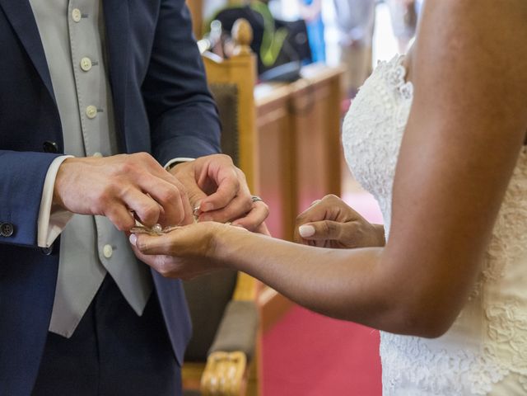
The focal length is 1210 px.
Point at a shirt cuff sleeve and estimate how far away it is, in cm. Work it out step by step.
Location: (45, 212)
Edges: (48, 247), (58, 157)
Size in pixels = sqrt((58 - 48)^2 + (247 - 157)^2) = 91 px
Real size: about 10.0 cm
Distance = focal length * real size / size in pixels = 1210 * 10.0 / 91 = 133.0 cm
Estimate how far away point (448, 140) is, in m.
1.098
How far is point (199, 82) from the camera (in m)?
1.656
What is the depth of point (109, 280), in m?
1.490
